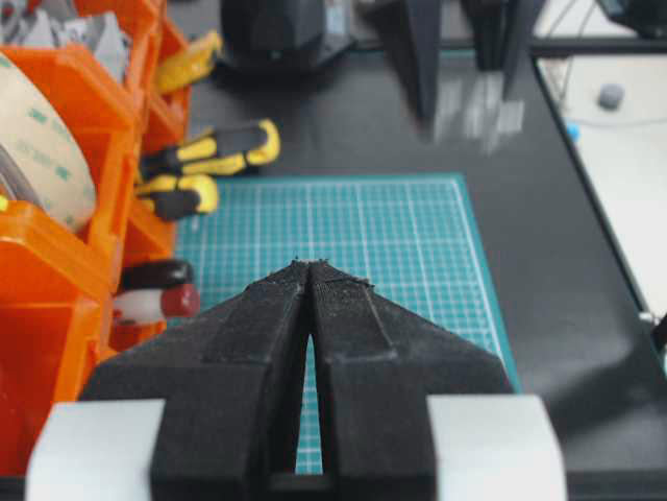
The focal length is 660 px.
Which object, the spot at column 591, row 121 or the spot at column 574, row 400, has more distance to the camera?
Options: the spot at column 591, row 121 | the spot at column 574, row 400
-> the spot at column 591, row 121
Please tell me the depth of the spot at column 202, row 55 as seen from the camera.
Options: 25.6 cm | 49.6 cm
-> 49.6 cm
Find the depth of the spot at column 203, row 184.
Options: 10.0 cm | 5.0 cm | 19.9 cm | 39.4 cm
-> 39.4 cm
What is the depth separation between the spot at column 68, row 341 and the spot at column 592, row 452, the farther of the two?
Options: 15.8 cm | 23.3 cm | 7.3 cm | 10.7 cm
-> 23.3 cm
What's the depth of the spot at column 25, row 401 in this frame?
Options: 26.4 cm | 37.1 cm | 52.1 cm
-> 26.4 cm
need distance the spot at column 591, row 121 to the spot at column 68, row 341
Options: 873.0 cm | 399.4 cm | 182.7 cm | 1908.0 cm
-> 182.7 cm
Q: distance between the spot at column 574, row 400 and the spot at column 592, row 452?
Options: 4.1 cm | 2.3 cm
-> 4.1 cm
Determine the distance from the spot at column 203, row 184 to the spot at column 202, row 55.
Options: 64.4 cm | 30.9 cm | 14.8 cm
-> 14.8 cm
